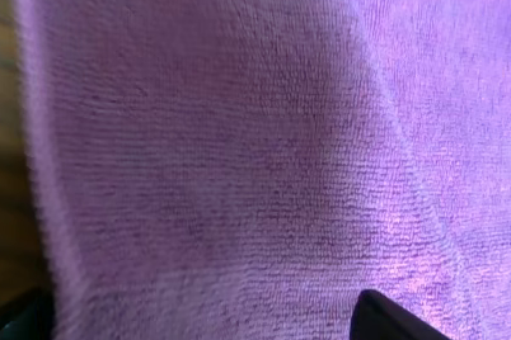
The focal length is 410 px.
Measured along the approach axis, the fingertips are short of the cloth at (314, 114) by 0.053 m.
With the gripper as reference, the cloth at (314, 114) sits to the right.
